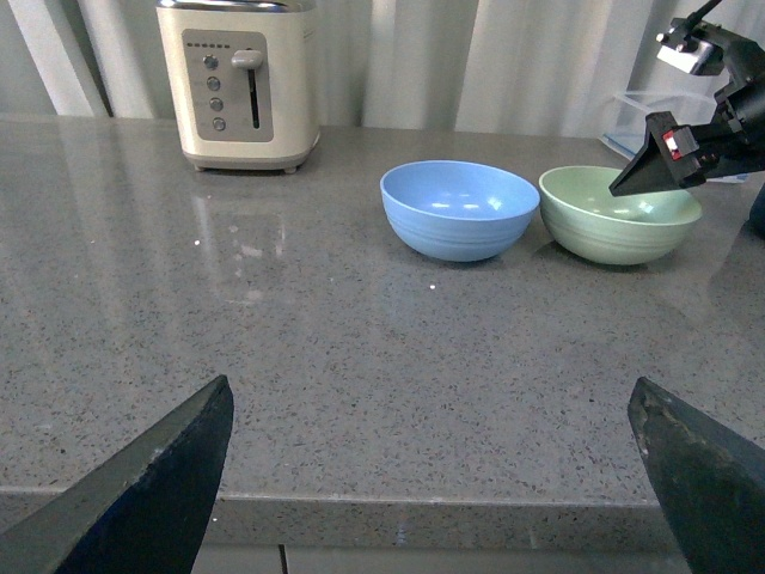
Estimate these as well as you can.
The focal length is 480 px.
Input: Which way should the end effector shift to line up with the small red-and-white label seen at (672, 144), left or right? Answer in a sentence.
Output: To line up with the small red-and-white label seen at (672, 144), the gripper must shift right.
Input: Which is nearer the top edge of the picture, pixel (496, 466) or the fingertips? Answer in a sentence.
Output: The fingertips are closer to the top edge than pixel (496, 466).
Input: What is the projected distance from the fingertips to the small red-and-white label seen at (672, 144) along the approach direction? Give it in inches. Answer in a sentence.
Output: Along where the gripper points, the separation between its tips and the small red-and-white label seen at (672, 144) is 11.8 in.
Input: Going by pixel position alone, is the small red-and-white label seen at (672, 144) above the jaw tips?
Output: Yes.
